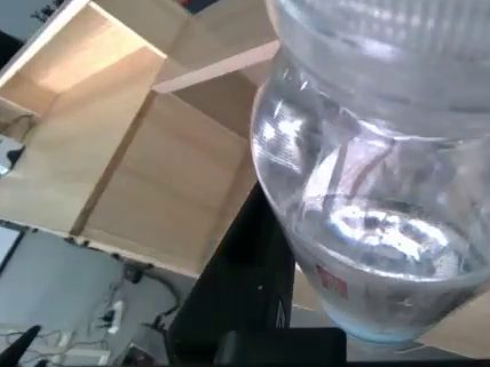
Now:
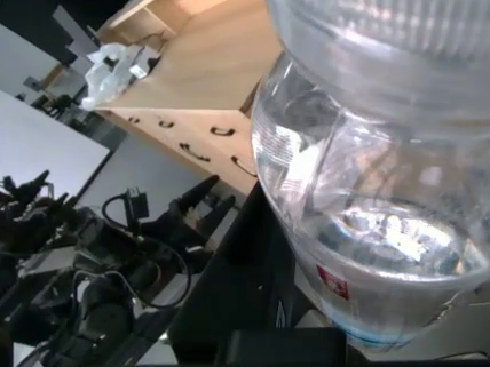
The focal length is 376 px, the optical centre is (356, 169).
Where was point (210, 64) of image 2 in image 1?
[64, 157]
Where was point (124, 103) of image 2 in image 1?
out of view
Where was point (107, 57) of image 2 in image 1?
out of view
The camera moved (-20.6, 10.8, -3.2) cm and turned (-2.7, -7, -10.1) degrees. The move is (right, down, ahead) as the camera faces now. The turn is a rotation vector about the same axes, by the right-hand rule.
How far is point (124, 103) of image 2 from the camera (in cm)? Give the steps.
In image 1: out of view, so can't triangulate
Depth ≈ 150.7 cm
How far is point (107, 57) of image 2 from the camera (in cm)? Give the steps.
In image 1: out of view, so can't triangulate
Depth ≈ 151.9 cm
